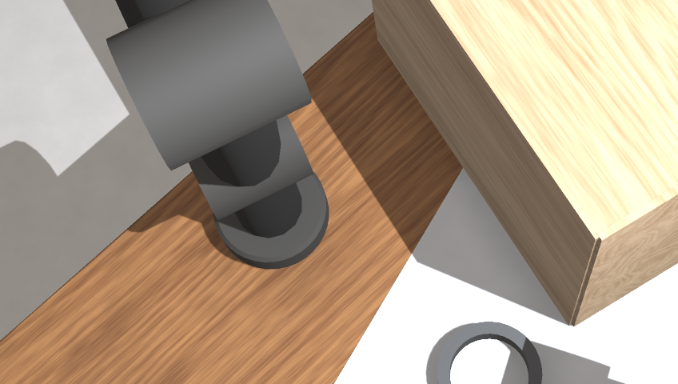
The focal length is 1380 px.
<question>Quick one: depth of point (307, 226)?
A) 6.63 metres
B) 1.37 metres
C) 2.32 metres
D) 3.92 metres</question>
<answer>B) 1.37 metres</answer>
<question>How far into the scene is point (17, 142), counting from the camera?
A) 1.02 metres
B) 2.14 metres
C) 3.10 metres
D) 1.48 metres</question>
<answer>B) 2.14 metres</answer>
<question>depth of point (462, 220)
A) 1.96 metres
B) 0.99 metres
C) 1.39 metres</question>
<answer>C) 1.39 metres</answer>
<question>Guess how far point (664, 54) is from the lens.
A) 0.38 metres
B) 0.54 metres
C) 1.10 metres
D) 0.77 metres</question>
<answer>C) 1.10 metres</answer>
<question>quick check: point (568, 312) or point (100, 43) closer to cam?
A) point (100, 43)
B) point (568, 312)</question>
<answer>B) point (568, 312)</answer>
